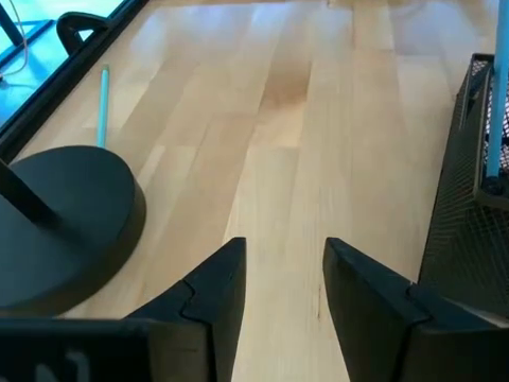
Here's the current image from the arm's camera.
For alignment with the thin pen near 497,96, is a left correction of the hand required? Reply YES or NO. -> NO.
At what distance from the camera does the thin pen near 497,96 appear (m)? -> About 0.195 meters.
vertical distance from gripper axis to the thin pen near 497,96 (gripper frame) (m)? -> 0.042 meters up.
